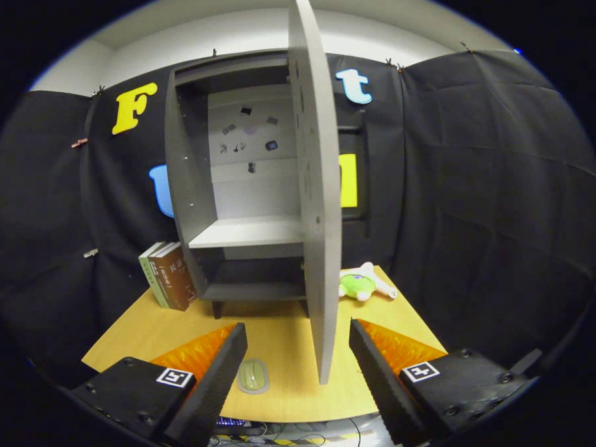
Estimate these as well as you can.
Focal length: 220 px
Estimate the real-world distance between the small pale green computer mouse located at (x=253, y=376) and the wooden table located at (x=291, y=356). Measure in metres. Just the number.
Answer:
0.131
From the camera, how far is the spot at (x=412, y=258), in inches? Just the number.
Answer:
48.1
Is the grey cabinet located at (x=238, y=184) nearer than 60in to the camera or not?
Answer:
yes
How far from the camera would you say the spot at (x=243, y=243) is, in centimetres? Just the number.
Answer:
58.6
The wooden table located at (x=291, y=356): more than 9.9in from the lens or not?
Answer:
yes
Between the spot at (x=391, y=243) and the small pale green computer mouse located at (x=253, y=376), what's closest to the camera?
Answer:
small pale green computer mouse located at (x=253, y=376)
